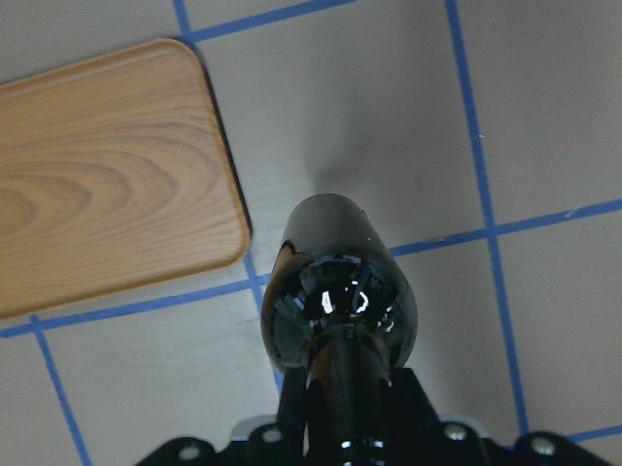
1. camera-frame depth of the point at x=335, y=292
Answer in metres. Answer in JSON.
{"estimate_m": 0.191}
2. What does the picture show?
A dark gripper holds a shiny, dark, rounded object above a pale tiled surface with blue lines, beside a brown wood-patterned tray.
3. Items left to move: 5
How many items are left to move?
5 items
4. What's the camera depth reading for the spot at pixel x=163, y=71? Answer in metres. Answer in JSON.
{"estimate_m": 0.427}
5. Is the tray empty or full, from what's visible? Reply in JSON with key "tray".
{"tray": "empty"}
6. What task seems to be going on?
The gripper seems to be picking up or moving a shiny dark object near a wooden-looking tray.
